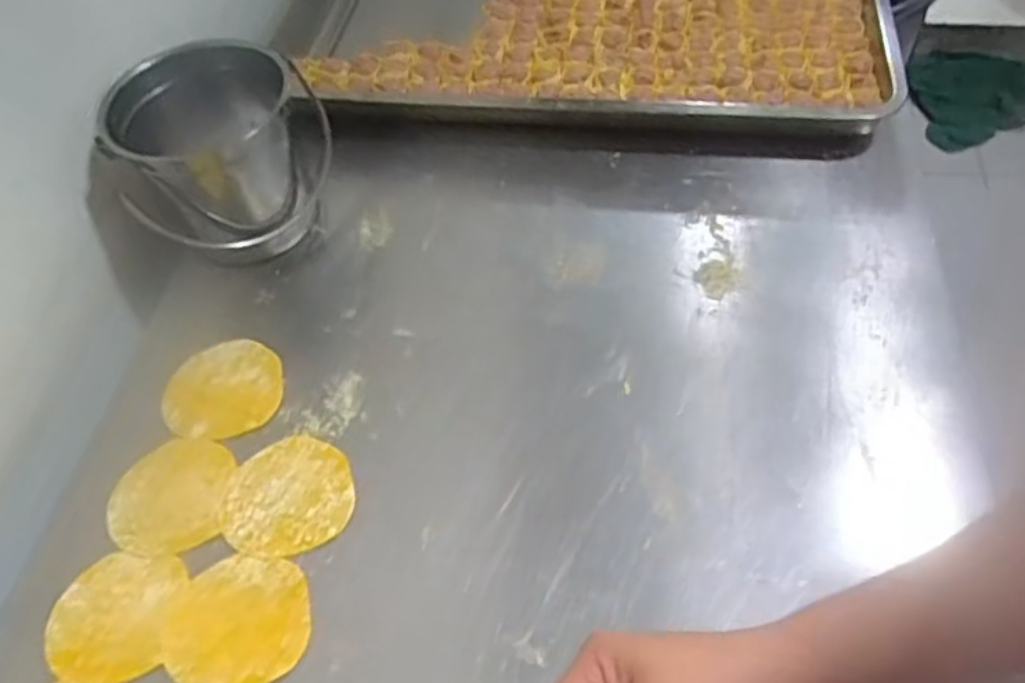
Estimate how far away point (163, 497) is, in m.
0.555
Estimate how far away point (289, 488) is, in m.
0.549
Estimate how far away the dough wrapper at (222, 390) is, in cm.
60.9
